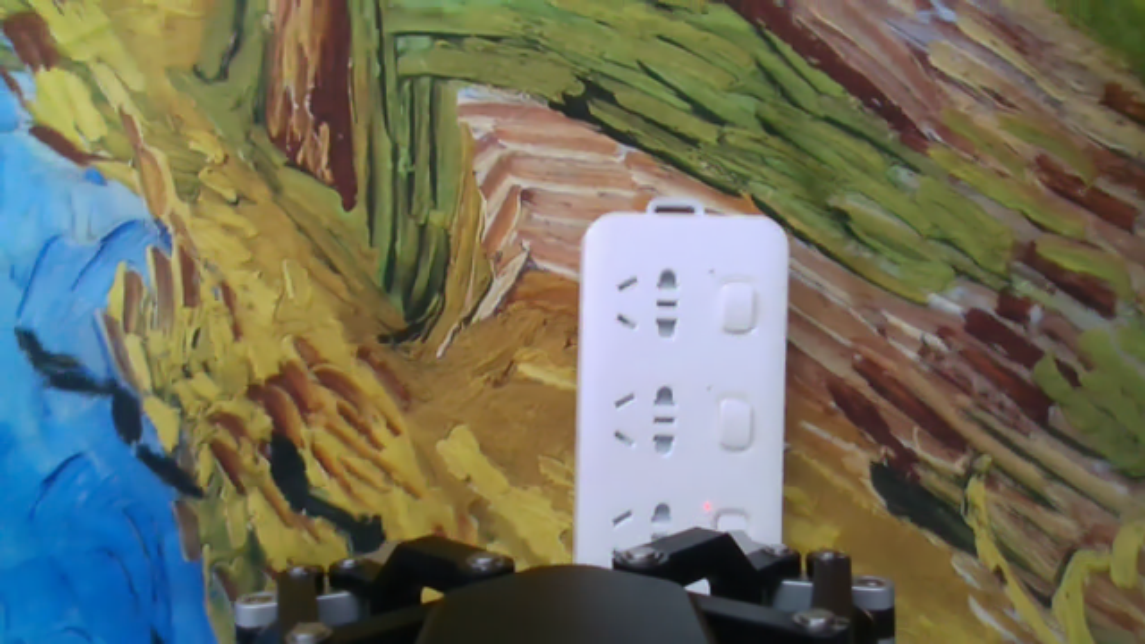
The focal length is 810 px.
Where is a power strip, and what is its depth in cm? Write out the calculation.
Position in the image: (682, 267)
Edges: (580, 382), (782, 387)
Size in the image = sqrt((782 - 580)^2 + (387 - 382)^2) = 202 px
Real size ≈ 7.4 cm
Depth = focal length * real size / size in the image = 810 * 7.4 / 202 = 29.7 cm
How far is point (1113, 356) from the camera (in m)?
0.330
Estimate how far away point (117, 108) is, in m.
0.310
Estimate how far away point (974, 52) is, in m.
0.325
